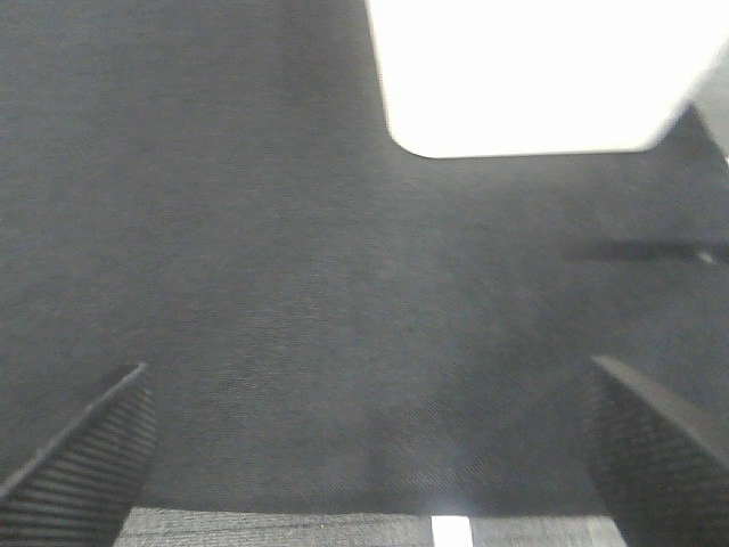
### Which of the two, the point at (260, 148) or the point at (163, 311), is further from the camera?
The point at (260, 148).

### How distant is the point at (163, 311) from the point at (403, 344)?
14.1 cm.

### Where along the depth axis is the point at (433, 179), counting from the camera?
38.2 cm.

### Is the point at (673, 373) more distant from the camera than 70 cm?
No.

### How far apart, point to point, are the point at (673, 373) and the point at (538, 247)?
10.0 cm.

